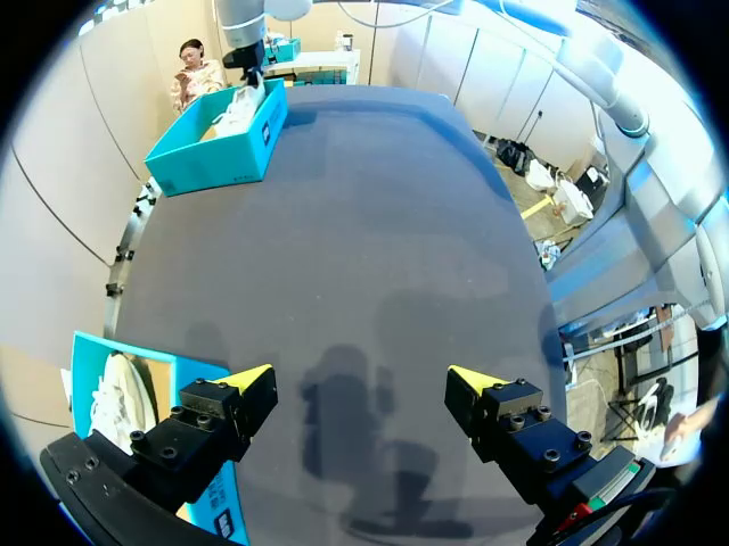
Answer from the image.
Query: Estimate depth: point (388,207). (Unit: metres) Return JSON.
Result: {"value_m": 0.478}
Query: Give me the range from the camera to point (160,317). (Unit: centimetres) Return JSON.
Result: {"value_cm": 33.9}
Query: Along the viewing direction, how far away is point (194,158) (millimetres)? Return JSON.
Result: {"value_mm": 383}
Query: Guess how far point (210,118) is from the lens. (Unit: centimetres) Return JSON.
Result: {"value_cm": 57.9}
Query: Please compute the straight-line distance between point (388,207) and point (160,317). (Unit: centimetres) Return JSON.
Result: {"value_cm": 51.7}
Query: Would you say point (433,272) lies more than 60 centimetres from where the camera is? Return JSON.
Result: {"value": false}
